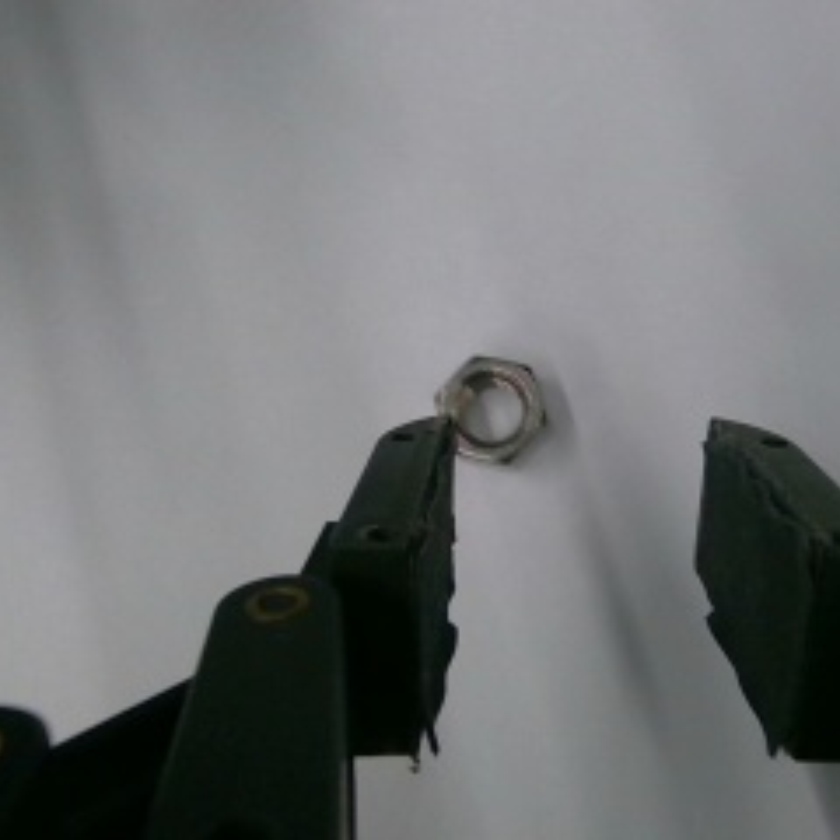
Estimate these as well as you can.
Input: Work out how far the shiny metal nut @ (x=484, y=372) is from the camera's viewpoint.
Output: Roughly 15.4 cm from the viewpoint.
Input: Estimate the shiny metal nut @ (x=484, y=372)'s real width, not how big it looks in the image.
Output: It's about 2.2 cm across.
